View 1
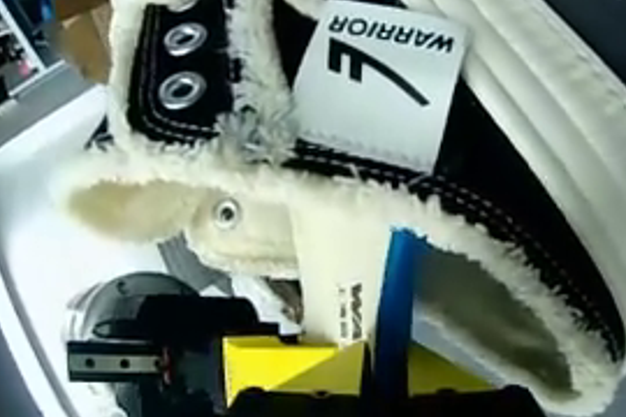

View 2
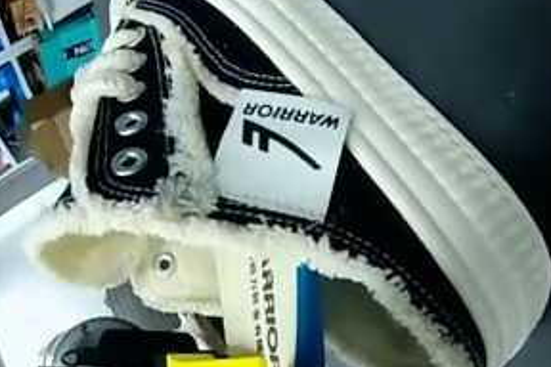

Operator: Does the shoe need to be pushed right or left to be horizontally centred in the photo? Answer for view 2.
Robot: left
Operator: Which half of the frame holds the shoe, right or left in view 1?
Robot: right
